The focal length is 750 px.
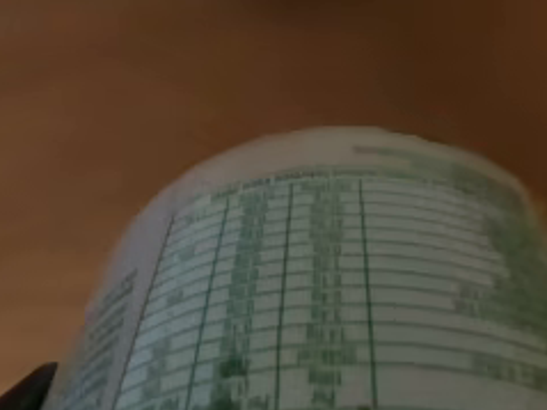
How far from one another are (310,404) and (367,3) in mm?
261

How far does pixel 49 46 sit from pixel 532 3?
200 mm

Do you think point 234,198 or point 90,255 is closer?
point 234,198

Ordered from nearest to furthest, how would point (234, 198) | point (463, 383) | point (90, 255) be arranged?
point (463, 383)
point (234, 198)
point (90, 255)

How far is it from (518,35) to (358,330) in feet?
0.873

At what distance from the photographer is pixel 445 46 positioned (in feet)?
0.989

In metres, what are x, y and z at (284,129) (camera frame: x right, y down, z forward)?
(0.005, -0.031, 0.298)

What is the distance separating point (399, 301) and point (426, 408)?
1.2 centimetres

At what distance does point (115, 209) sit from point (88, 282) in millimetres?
30

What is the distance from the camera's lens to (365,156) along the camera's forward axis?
0.295ft

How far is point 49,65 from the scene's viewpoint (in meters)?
0.298

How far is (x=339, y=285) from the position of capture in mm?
72

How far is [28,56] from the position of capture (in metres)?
0.297

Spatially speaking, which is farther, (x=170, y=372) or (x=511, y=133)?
(x=511, y=133)

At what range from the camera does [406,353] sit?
2.60 inches

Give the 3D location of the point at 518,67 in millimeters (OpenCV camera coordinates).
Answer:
(103, -58, 302)

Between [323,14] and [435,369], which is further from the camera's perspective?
[323,14]

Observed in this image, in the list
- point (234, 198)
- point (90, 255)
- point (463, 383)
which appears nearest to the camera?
point (463, 383)

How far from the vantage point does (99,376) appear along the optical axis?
77 mm

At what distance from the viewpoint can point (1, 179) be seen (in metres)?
0.296

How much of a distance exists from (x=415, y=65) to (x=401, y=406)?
0.836ft

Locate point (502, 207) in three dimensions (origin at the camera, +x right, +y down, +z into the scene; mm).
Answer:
(28, 0, 89)

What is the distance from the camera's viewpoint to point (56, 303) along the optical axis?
0.295 metres
